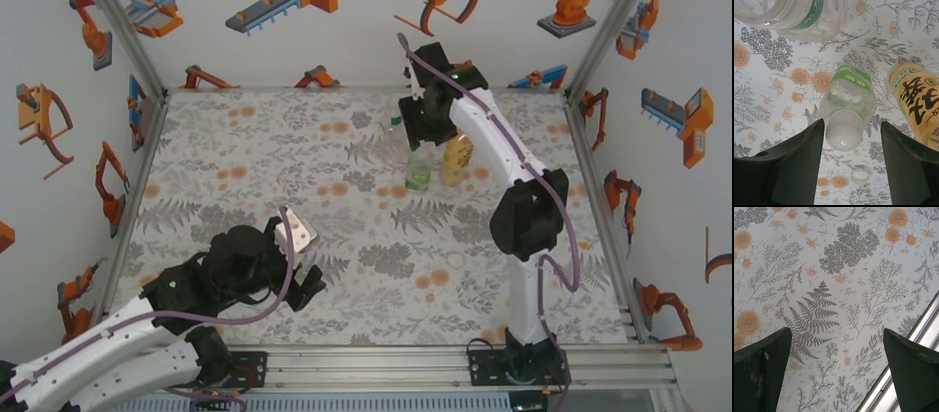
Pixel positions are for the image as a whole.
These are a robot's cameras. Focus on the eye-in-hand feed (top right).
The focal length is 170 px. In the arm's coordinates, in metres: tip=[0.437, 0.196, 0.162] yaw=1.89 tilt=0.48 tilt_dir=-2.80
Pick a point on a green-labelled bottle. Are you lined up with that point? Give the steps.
Green-labelled bottle: at (847, 98)
Where the gripper would land: (852, 123)
Offset right in the image: about -0.005 m
Offset up in the image: about 0.016 m
Image right, in the arm's axes = (cos(yaw), sin(yaw)) = (cos(1.89), sin(1.89)) = (-0.314, 0.949)
Image up, in the arm's axes = (-sin(yaw), cos(yaw)) = (-0.949, -0.314)
Move = offset right * image right + offset up * image up = -0.005 * (-0.314, 0.949) + 0.016 * (-0.949, -0.314) = (-0.014, -0.010) m
Goal = tip + move = (0.437, 0.196) + (-0.014, -0.010) = (0.423, 0.186) m
Distance to move = sqrt((-0.014)^2 + (-0.010)^2) = 0.017 m
Lined up (within 0.02 m)? 0.017 < 0.02, so yes
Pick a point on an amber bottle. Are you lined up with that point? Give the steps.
Amber bottle: at (930, 111)
Where the gripper would land: (852, 123)
Offset right in the image: about 0.065 m
Offset up in the image: about 0.015 m
Image right, in the arm's axes = (cos(yaw), sin(yaw)) = (cos(1.89), sin(1.89)) = (-0.314, 0.949)
Image up, in the arm's axes = (-sin(yaw), cos(yaw)) = (-0.949, -0.314)
Move = offset right * image right + offset up * image up = 0.065 * (-0.314, 0.949) + 0.015 * (-0.949, -0.314) = (-0.035, 0.057) m
Goal = tip + move = (0.437, 0.196) + (-0.035, 0.057) = (0.402, 0.253) m
Distance to move = sqrt((-0.035)^2 + 0.057^2) = 0.067 m
Lined up (within 0.02 m)? 0.067 >= 0.02, so no
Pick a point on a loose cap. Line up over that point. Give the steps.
Loose cap: at (861, 174)
Where the gripper would land: (852, 123)
Offset right in the image: about 0.016 m
Offset up in the image: about -0.218 m
Image right, in the arm's axes = (cos(yaw), sin(yaw)) = (cos(1.89), sin(1.89)) = (-0.314, 0.949)
Image up, in the arm's axes = (-sin(yaw), cos(yaw)) = (-0.949, -0.314)
Move = offset right * image right + offset up * image up = 0.016 * (-0.314, 0.949) + (-0.218) * (-0.949, -0.314) = (0.202, 0.084) m
Goal = tip + move = (0.437, 0.196) + (0.202, 0.084) = (0.639, 0.280) m
Distance to move = sqrt(0.202^2 + 0.084^2) = 0.219 m
Lined up before moving (within 0.02 m)? 0.219 >= 0.02, so no
